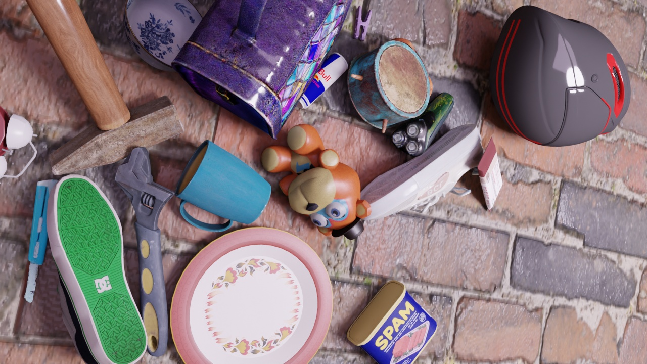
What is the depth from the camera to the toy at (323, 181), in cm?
64.6
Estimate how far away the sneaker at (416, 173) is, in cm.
71.3
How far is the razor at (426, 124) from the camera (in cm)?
72.1
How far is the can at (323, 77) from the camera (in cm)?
67.6
